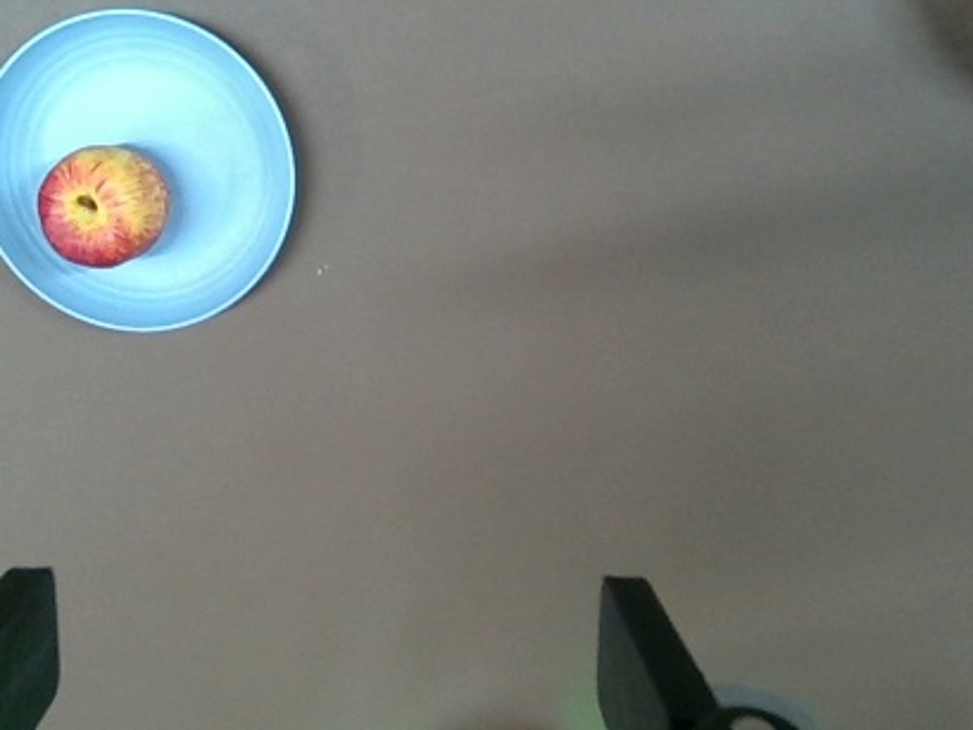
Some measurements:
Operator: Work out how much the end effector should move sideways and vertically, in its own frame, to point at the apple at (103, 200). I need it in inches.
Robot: left by 6.1, up by 3.0
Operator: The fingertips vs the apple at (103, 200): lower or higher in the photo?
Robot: lower
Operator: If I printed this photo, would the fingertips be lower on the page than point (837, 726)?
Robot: no
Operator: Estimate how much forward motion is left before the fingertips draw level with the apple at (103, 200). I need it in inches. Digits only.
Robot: 14.7
